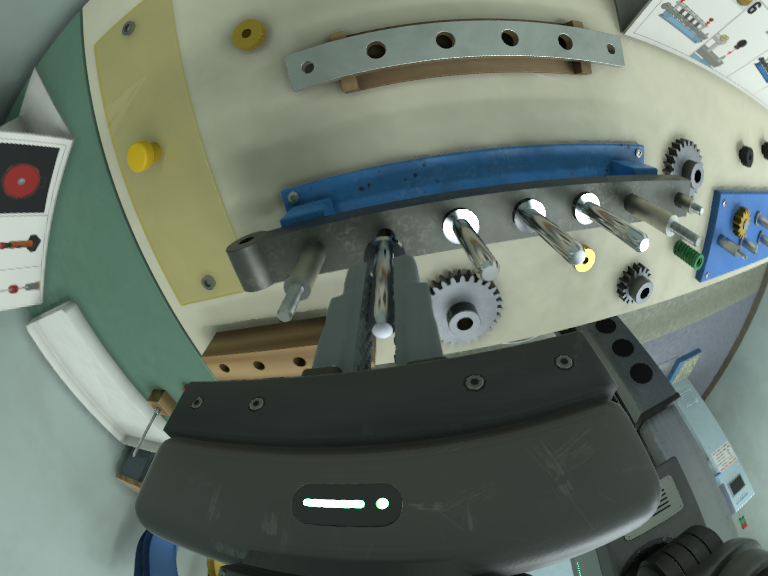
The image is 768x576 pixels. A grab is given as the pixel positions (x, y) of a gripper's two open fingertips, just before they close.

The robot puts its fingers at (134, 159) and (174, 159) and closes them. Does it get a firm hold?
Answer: Yes

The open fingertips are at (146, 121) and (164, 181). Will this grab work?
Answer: Yes

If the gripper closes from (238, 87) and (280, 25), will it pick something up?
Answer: No

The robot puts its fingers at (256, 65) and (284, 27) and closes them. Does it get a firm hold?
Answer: No

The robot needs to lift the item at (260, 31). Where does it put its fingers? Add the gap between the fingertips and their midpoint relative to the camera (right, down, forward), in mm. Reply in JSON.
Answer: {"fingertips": [[237, 60], [271, 13]], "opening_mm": 49, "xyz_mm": [-107, -206, 165]}

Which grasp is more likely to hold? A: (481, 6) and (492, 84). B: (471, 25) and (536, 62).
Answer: A

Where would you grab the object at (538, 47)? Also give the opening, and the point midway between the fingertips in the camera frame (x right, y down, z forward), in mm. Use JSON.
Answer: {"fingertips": [[464, 16], [477, 74]], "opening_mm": 53, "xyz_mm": [68, -189, 169]}

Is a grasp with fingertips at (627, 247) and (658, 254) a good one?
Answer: No

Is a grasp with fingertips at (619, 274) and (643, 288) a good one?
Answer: Yes

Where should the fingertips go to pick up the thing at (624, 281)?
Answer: [[622, 308], [645, 257]]

